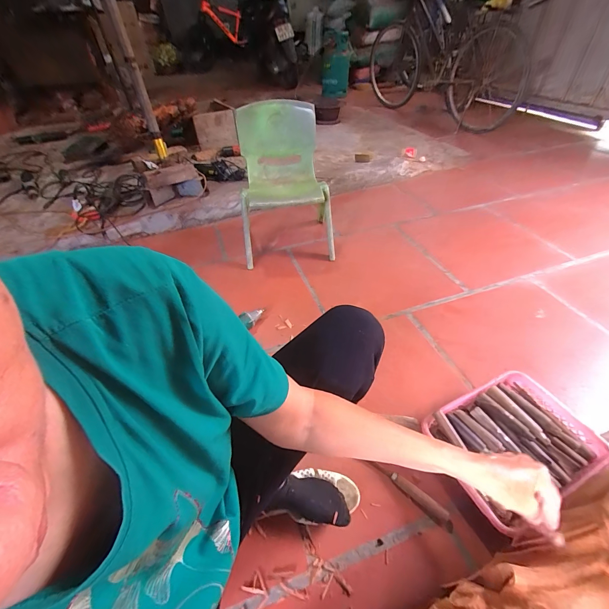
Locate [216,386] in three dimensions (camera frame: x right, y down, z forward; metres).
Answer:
(-0.082, 0.075, 0.282)

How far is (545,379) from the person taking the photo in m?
0.822

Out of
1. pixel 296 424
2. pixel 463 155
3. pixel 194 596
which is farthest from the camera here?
pixel 463 155

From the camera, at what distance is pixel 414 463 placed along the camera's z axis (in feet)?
1.315

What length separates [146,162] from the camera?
1766 millimetres

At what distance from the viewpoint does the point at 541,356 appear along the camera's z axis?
870mm

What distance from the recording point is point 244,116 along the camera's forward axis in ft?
3.763

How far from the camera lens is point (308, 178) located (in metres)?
1.196

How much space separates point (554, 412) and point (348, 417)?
584 millimetres

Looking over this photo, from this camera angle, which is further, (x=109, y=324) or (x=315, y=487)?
(x=315, y=487)

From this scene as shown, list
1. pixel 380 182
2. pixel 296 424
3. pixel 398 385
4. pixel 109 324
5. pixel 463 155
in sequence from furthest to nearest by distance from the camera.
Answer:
pixel 463 155 → pixel 380 182 → pixel 398 385 → pixel 296 424 → pixel 109 324

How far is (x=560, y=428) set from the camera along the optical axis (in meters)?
0.654

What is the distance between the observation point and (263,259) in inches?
49.24

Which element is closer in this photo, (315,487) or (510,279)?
(315,487)

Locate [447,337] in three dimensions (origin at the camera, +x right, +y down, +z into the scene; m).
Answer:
(0.446, 0.102, 0.947)

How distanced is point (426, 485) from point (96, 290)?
70.9 centimetres

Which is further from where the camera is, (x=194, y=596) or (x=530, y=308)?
(x=530, y=308)

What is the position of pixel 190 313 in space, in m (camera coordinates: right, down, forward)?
(-0.085, 0.007, 0.226)

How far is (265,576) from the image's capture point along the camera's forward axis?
1.796ft

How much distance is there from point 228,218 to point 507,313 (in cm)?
120.5

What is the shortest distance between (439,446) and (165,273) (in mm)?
378

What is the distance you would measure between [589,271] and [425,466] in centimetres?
123.8

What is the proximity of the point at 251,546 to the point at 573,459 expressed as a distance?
65.8 cm
